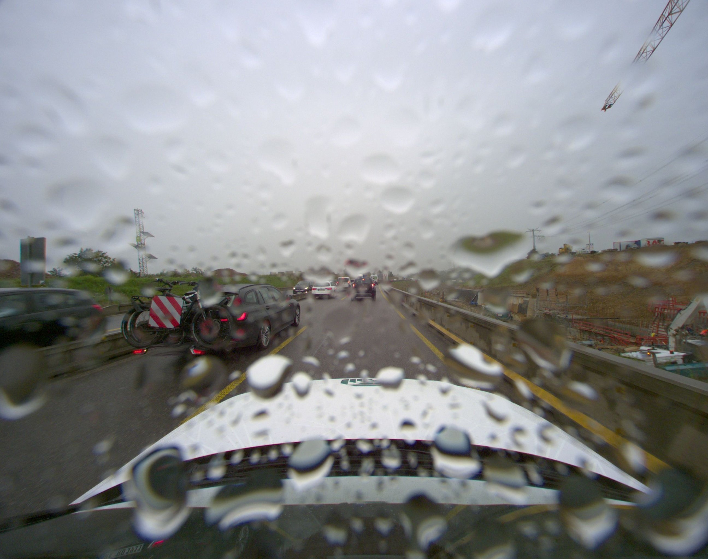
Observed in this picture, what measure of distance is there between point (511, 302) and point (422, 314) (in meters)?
74.3

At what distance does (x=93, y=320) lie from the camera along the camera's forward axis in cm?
365

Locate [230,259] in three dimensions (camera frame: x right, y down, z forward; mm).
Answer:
(-2223, -310, 4586)

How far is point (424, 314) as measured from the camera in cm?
896

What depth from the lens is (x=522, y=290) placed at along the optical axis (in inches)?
2896

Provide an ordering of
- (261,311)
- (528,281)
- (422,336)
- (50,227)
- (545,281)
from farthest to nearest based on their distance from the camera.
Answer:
1. (528,281)
2. (545,281)
3. (422,336)
4. (261,311)
5. (50,227)

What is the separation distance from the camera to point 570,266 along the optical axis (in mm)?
66247

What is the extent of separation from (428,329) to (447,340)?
4.93 feet

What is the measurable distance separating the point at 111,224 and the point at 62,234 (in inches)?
20.0

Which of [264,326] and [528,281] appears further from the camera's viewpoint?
[528,281]

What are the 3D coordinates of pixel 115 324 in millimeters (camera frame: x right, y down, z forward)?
(-3496, 659, 3799)

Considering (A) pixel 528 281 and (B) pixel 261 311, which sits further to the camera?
(A) pixel 528 281

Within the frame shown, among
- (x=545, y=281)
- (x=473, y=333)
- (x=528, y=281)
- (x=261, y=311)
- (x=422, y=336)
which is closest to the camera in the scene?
(x=473, y=333)

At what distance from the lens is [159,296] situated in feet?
13.4

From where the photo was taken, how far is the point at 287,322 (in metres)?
7.29

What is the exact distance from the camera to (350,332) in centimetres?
766

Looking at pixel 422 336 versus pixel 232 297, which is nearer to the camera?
pixel 232 297

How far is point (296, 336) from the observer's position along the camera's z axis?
23.2 feet

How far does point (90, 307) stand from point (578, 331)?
24.8 feet

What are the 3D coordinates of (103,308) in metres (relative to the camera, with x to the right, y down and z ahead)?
(-3.57, 0.42, 3.71)

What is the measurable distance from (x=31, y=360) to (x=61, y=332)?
1.41m

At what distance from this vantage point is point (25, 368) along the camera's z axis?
4.02 meters

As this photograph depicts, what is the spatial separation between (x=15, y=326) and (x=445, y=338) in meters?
7.24
